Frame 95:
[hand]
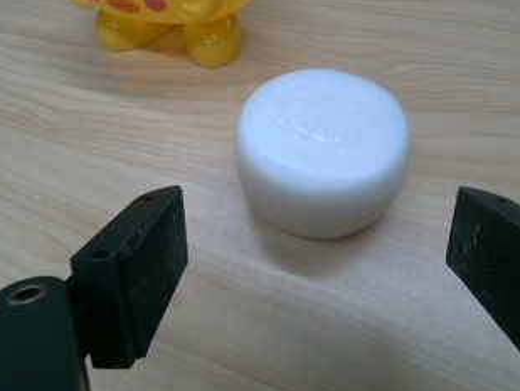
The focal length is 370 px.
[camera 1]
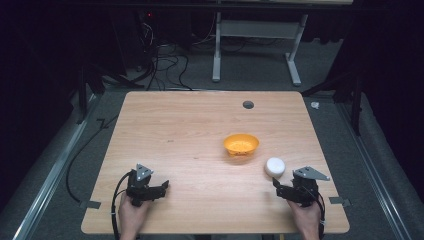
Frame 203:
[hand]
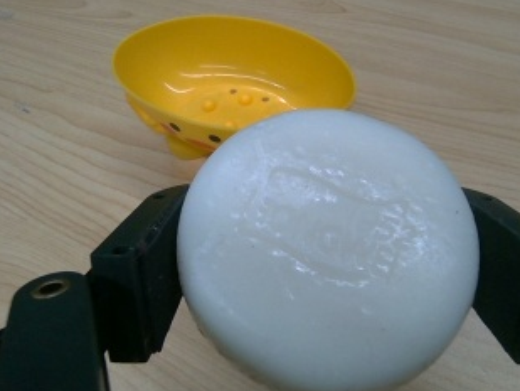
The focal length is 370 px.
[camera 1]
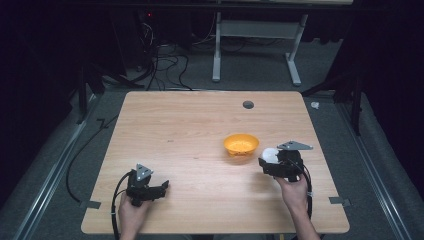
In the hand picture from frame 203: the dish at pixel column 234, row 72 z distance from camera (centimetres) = 21
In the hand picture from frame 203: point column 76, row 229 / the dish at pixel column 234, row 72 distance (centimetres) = 12
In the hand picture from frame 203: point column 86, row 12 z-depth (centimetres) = 32
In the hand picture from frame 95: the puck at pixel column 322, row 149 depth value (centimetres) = 12
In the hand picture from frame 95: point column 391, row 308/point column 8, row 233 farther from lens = point column 8, row 233
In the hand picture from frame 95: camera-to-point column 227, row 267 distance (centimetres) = 14
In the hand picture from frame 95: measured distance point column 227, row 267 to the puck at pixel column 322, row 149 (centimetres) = 6
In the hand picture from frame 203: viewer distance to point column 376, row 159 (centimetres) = 8
